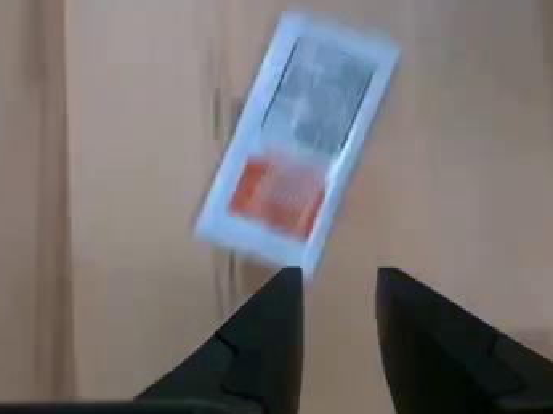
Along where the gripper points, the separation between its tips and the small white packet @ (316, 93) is 4.3 cm.
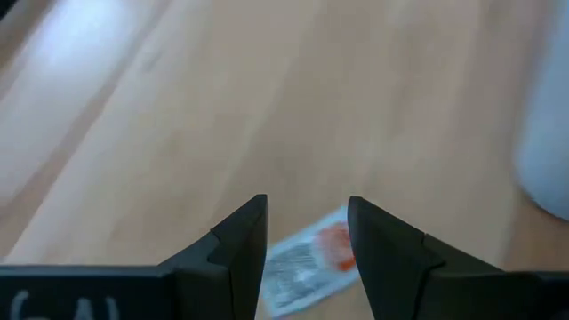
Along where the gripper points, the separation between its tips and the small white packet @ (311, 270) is 1.8 cm.
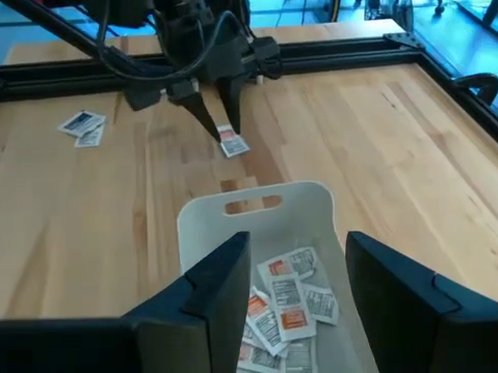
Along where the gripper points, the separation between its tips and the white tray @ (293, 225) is 21.6 cm.
